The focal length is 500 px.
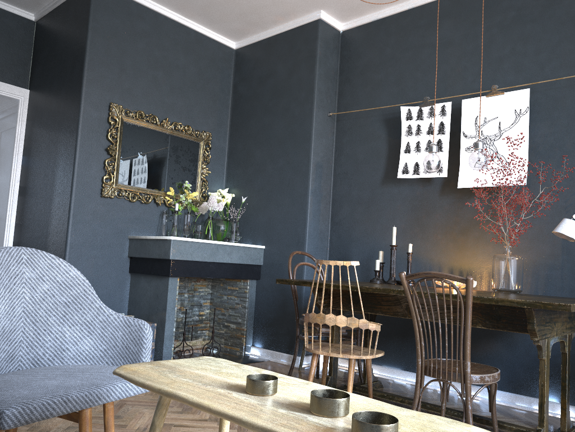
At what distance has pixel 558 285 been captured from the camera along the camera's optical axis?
311 centimetres

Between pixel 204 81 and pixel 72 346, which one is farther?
pixel 204 81

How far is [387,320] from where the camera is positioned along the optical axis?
3890mm

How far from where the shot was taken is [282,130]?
4.46 meters

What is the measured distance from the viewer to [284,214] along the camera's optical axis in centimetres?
434

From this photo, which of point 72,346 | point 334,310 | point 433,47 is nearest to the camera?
point 72,346

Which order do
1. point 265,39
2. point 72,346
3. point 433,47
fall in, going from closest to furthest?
1. point 72,346
2. point 433,47
3. point 265,39

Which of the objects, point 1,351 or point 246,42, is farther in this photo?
point 246,42

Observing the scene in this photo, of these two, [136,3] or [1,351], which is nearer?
[1,351]

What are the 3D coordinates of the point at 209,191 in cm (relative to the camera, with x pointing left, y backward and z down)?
(75, -478, -31)

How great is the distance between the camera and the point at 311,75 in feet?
14.1

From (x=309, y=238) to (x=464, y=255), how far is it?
4.09ft

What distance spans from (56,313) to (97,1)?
311 centimetres

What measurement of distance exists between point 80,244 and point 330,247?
203 centimetres

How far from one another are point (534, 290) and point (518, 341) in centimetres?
35

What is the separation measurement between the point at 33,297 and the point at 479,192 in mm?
2901

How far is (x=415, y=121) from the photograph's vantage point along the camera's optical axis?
150 inches

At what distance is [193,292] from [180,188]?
0.96 metres

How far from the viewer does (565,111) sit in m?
3.20

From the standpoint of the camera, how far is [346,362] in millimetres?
4076

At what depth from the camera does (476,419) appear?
2.67m

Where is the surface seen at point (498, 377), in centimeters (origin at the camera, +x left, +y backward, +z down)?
(-92, -217, 67)

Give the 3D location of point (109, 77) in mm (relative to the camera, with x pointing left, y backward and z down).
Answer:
(1440, -4035, -1186)
